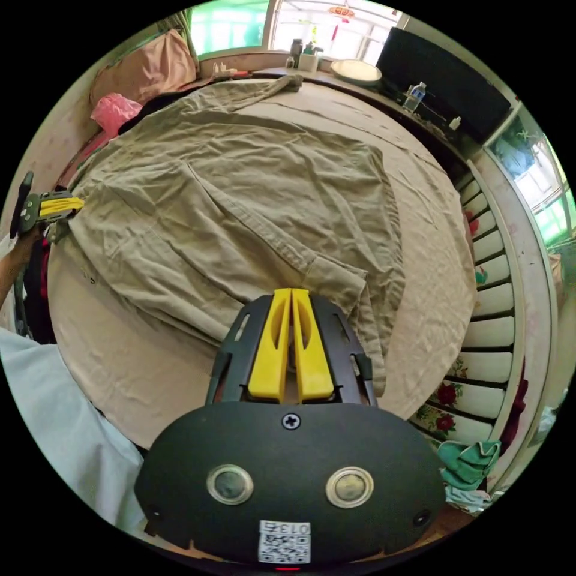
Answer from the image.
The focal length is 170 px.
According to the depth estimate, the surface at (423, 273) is 20.1 cm from the camera.
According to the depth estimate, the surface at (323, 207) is 19.3 cm from the camera.
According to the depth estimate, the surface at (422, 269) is 20.2 cm from the camera.
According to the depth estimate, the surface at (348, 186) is 20.3 cm from the camera.
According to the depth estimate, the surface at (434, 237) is 22.2 cm from the camera.
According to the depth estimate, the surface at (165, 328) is 14.5 cm from the camera.
